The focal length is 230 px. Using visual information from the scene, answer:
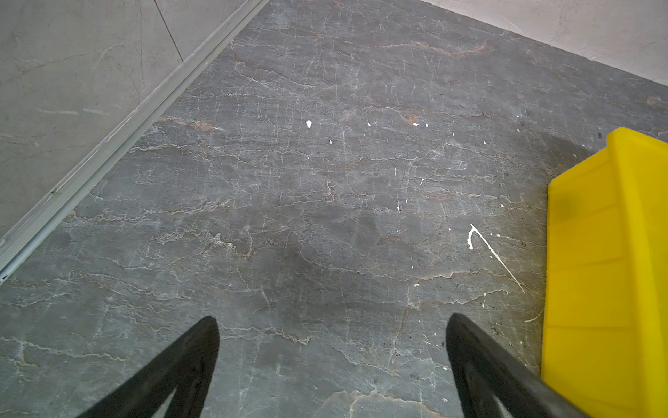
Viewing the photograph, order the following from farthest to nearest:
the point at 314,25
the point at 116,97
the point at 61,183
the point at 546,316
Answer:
1. the point at 314,25
2. the point at 116,97
3. the point at 61,183
4. the point at 546,316

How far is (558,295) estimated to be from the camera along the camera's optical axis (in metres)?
0.198

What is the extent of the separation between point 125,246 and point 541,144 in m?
0.461

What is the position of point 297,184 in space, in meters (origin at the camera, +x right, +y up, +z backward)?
(-0.036, 0.017, -0.236)

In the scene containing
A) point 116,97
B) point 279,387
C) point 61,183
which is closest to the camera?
point 279,387

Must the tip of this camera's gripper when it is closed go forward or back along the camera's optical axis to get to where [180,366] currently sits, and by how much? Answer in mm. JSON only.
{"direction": "back", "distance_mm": 20}

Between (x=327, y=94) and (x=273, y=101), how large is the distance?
68 mm

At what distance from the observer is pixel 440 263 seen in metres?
0.216

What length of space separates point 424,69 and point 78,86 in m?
0.416

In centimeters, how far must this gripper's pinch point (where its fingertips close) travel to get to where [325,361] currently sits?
10.2

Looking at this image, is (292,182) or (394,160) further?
(394,160)

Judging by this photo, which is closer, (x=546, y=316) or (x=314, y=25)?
(x=546, y=316)

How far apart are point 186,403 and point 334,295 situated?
128mm

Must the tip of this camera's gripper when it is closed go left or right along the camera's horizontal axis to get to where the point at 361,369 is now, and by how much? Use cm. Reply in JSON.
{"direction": "right", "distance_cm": 2.2}

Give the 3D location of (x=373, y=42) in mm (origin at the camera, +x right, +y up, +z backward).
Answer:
(60, 224, -349)

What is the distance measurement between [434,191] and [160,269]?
0.263 meters

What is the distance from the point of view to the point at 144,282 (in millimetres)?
186

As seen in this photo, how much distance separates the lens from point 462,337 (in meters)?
0.085

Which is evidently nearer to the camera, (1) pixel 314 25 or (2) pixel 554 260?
(2) pixel 554 260

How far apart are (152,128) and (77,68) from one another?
0.093 metres

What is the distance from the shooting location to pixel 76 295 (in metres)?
0.177

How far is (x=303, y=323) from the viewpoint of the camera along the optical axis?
185mm

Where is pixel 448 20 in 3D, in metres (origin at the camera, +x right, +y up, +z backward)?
(0.198, 0.293, -0.401)

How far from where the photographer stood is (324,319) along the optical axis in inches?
7.39

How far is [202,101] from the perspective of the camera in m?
0.270

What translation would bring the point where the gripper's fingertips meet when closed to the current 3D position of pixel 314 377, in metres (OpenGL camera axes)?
(-0.013, -0.068, -0.077)

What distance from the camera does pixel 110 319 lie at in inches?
6.82
